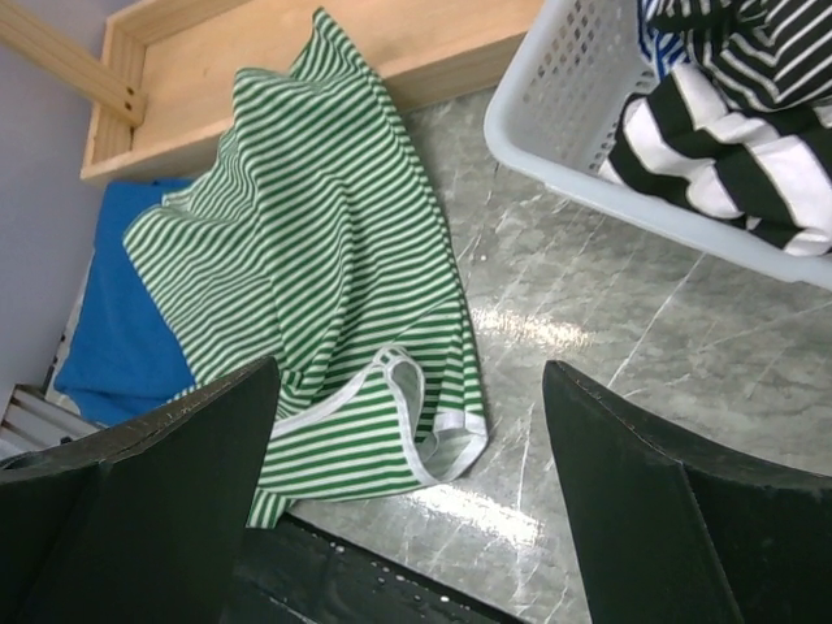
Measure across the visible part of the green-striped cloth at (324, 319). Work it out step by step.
True size ≈ 35.8 cm
Edges: (234, 119), (402, 492)
Size in the image = √((402 - 234)² + (492 - 119)²) = 409 px
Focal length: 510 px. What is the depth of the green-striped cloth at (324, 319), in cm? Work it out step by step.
Distance = focal length · true size / size in the image = 510 · 35.8 / 409 = 44.6 cm
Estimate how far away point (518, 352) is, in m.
0.400
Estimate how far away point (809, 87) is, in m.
0.244
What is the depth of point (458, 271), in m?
0.435
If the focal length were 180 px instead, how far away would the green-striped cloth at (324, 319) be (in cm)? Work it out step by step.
Distance = focal length · true size / size in the image = 180 · 35.8 / 409 = 15.8 cm
